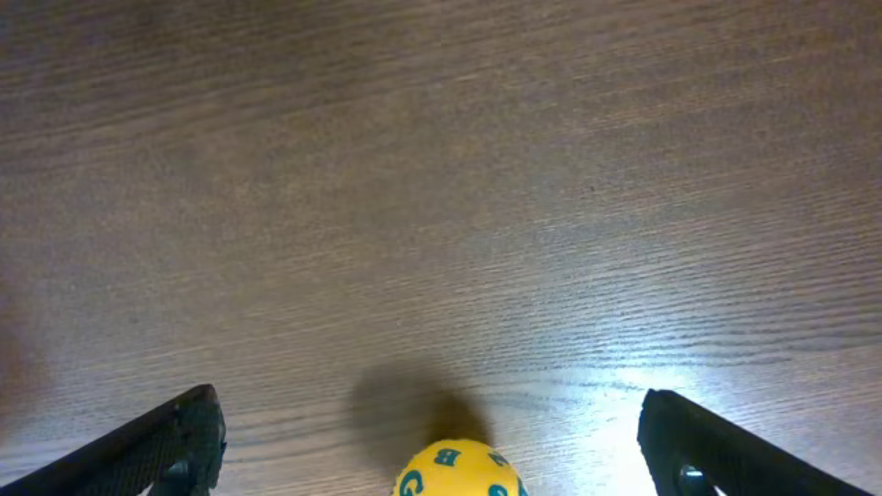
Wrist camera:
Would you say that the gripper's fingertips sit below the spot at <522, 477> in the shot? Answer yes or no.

No

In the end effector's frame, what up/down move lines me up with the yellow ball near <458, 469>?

Down by 0.097m

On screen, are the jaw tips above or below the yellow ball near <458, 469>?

Above

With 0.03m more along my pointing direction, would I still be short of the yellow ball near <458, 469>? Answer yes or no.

Yes

